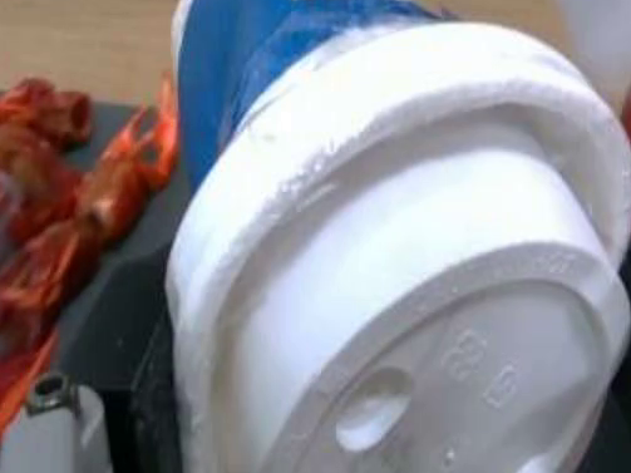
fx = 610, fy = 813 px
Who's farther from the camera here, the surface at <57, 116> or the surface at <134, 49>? the surface at <134, 49>
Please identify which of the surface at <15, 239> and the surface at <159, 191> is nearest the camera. the surface at <15, 239>
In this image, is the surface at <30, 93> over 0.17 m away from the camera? yes
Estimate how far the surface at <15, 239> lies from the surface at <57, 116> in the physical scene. roughly 0.095 m
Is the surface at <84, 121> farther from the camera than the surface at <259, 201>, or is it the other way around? the surface at <84, 121>
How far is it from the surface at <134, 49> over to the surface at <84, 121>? roughly 0.098 m
